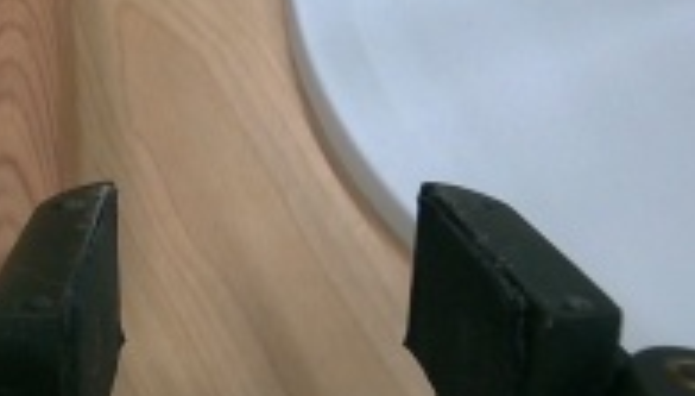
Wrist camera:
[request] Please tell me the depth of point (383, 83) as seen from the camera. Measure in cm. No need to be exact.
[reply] 17
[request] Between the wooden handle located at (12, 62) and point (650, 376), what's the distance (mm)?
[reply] 128
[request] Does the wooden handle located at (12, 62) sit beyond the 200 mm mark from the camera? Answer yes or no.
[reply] No.
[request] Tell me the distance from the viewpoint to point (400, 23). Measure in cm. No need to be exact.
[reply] 18
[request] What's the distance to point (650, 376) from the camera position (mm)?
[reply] 72
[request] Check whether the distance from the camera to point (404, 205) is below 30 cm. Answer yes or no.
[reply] Yes.
